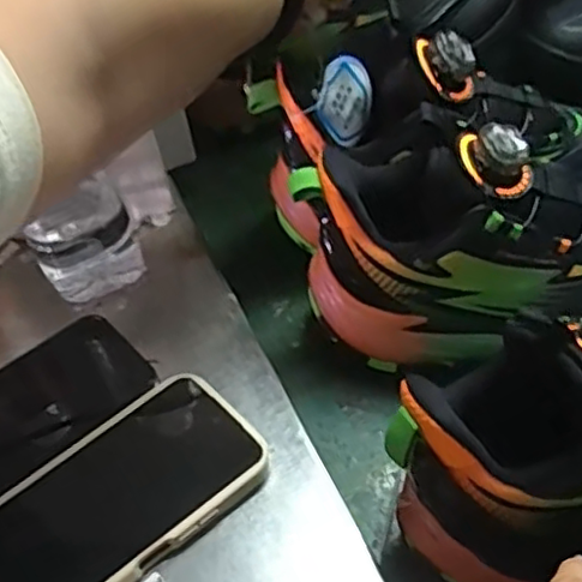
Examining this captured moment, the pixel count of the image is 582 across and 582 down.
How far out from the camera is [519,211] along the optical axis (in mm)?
389

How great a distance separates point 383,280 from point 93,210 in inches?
7.37

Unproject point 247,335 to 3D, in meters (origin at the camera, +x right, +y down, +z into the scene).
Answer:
(-0.025, 0.029, 0.444)

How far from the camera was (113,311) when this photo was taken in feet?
1.540

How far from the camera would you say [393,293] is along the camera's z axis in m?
0.413

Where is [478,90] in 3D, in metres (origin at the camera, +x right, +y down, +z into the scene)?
(0.109, -0.109, 0.453)

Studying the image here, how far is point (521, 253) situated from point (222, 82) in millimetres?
284

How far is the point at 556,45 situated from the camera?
58.5 centimetres

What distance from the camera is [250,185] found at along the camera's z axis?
22.27 inches

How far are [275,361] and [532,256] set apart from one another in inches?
6.63

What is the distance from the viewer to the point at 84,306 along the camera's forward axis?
0.470 m

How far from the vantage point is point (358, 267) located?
417 millimetres

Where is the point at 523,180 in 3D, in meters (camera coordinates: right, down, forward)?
(0.120, -0.053, 0.395)

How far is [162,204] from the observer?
51.4cm

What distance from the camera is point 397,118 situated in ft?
1.439

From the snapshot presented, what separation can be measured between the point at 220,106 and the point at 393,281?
0.807 ft
